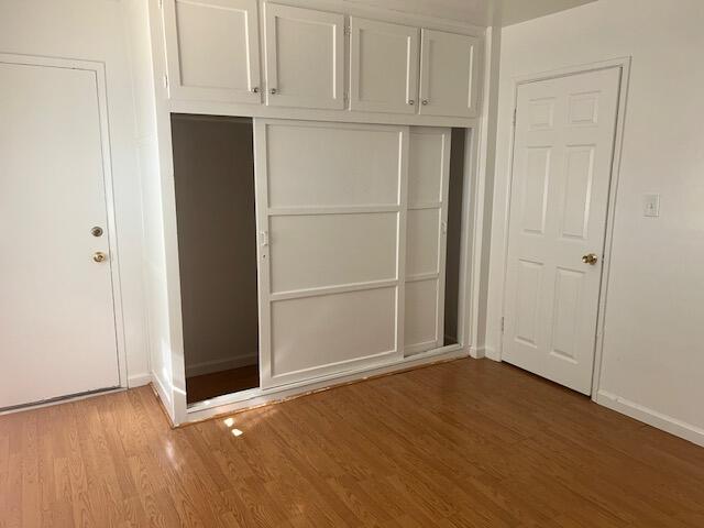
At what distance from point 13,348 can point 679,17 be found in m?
4.06

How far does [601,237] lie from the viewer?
9.94 ft

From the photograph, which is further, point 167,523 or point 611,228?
point 611,228

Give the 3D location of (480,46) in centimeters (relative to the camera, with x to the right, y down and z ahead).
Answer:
(88, -149, 351)

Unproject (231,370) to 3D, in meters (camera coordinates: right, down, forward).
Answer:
(-0.98, 0.87, 4.18)

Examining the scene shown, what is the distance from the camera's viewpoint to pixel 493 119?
3.63m

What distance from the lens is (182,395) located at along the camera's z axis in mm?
2828

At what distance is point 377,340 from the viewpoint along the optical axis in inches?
138

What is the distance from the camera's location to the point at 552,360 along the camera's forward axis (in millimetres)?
3414

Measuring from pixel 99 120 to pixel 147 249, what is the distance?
31.8 inches

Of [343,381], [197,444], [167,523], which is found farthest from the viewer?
[343,381]

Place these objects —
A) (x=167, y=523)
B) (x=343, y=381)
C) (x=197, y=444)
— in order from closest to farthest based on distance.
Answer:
(x=167, y=523) < (x=197, y=444) < (x=343, y=381)

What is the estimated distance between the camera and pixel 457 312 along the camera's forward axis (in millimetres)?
4113

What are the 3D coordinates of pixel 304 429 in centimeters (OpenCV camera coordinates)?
(-27, 92, 283)

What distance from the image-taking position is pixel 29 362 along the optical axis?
303 centimetres

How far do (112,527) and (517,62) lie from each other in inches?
138

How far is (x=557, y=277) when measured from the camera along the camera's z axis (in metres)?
3.33

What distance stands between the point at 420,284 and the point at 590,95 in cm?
161

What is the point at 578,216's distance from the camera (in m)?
3.16

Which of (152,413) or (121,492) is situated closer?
(121,492)

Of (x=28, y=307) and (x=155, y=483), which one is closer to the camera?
(x=155, y=483)

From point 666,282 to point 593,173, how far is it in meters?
0.75

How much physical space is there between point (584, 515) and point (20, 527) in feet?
7.64
